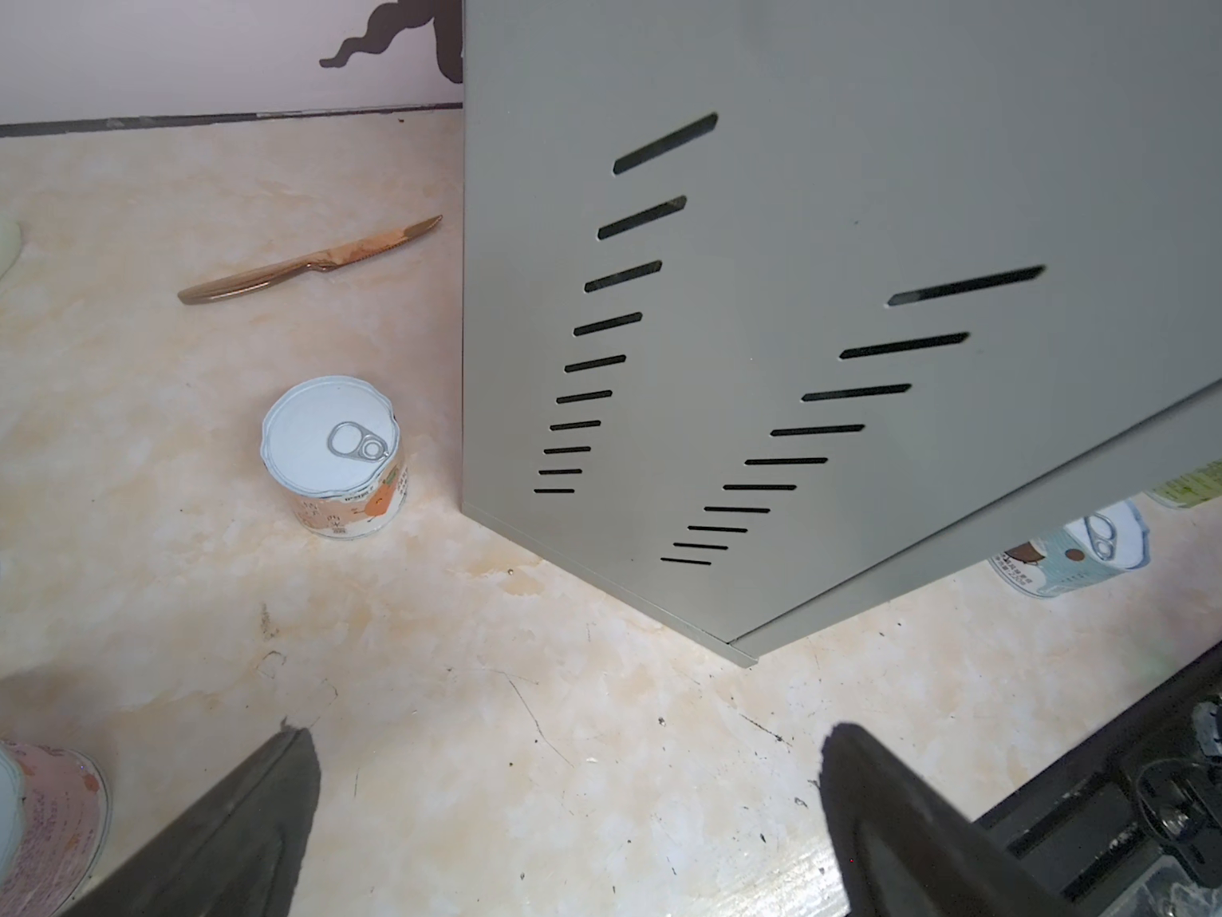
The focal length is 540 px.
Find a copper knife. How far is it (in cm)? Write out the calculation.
Position in the image: (344, 254)
Opposite edges: (181, 301), (431, 229)
Size in the image = √((431 − 181)² + (301 − 229)²) = 260 px
Physical size ≈ 20.1 cm
Distance = focal length × physical size ÷ size in the image = 540 × 20.1 ÷ 260 = 41.7 cm
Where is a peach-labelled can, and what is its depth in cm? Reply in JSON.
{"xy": [334, 456], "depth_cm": 30.0}
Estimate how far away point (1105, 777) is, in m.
0.349
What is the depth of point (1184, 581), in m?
0.437
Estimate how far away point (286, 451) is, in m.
0.295
